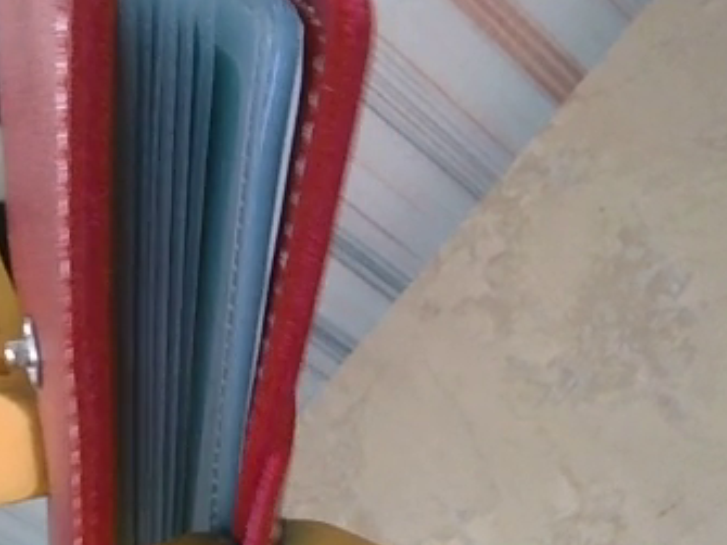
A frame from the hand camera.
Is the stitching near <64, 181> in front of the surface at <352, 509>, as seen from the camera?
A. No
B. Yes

B.

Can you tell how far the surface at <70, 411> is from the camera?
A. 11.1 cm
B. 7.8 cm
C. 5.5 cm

B.

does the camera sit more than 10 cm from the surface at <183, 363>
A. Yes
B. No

B.

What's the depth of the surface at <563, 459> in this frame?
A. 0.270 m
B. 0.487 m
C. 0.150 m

B.

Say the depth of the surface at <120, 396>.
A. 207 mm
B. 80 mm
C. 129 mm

B.

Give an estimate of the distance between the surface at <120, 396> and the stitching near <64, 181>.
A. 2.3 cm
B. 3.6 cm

A.

